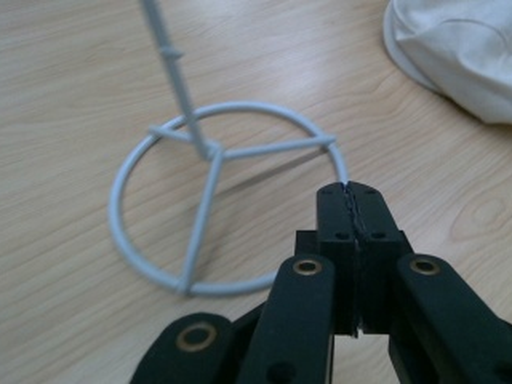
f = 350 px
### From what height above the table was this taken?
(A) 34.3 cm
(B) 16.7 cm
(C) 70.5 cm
(B)

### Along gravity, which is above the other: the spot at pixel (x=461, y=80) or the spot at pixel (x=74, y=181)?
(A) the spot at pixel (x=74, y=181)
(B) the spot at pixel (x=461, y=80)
(B)

